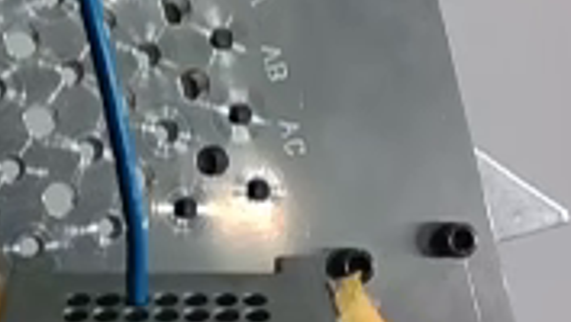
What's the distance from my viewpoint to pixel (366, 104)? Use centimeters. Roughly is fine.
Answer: 26
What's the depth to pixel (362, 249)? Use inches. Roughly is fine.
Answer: 10
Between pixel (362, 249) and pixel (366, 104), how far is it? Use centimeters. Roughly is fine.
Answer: 4
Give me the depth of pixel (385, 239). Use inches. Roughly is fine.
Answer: 10
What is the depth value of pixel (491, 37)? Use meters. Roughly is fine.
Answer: 0.30
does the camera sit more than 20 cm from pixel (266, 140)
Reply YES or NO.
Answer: YES
